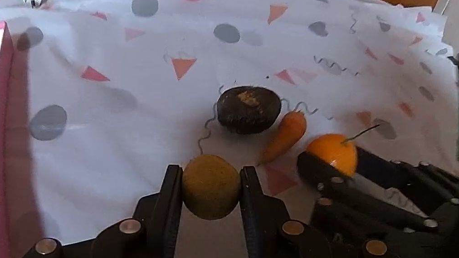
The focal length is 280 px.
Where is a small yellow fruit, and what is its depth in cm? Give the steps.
Location: (210, 181)
Edge pixels: (206, 219), (215, 155)
Size in the image = sqrt((215 - 206)^2 + (219 - 155)^2) = 65 px
True size ≈ 2.6 cm
Distance from the camera = focal length * true size / size in the image = 280 * 2.6 / 65 = 11.2 cm
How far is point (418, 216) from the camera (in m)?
0.10
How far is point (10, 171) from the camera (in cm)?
13.8
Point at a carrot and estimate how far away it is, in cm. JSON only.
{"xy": [293, 126], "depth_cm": 20.0}
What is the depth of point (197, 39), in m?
0.29
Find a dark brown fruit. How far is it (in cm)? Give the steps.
Location: (246, 109)
Edge pixels: (217, 110), (280, 110)
Size in the image = 280 - 217 = 63 px
True size ≈ 4.6 cm
Distance from the camera = focal length * true size / size in the image = 280 * 4.6 / 63 = 20.4 cm
